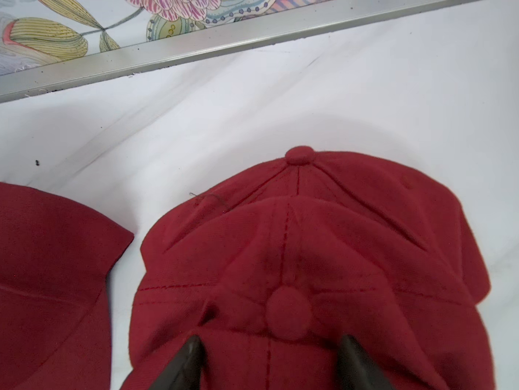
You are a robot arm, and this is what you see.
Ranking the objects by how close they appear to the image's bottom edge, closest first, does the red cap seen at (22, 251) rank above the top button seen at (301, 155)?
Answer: Yes
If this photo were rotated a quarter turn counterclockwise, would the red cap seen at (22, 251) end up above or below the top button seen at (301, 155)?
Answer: Below
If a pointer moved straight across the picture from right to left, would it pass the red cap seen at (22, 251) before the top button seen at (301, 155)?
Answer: No
